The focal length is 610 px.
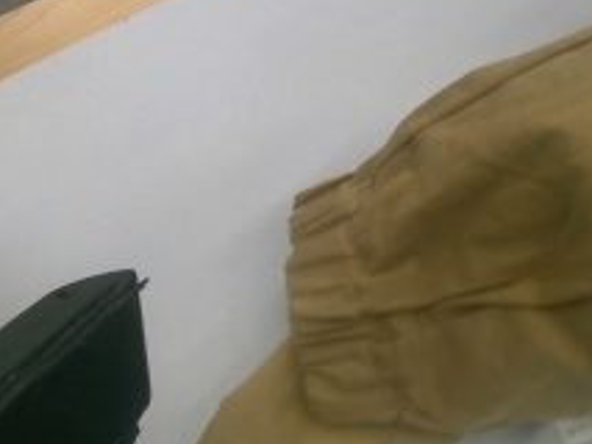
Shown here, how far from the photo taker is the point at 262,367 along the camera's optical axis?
0.27 meters

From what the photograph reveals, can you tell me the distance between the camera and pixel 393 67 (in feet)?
1.31

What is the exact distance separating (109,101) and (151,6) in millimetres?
101

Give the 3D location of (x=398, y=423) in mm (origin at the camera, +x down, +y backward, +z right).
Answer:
(83, -240, 42)

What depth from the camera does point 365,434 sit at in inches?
9.55

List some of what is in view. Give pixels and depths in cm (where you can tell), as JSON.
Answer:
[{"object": "small white label", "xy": [590, 431], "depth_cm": 24.1}, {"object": "garment", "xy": [526, 256]}]

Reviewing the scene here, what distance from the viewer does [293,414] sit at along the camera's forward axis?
0.25 m

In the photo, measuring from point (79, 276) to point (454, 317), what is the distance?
19.4cm

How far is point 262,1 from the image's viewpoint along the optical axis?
0.45m

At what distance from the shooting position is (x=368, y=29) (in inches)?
16.78

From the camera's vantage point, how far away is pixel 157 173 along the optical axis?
349 millimetres

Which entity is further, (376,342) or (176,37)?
(176,37)

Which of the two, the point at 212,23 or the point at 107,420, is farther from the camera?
the point at 212,23

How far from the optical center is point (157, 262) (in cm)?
31.0

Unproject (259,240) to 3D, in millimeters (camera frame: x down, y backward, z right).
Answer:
(10, -316, -18)

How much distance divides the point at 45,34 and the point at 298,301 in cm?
33.4

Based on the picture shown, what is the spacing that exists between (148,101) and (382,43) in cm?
15.9

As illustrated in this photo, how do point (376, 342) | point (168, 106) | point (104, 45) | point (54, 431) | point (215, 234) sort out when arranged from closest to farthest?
point (54, 431) < point (376, 342) < point (215, 234) < point (168, 106) < point (104, 45)
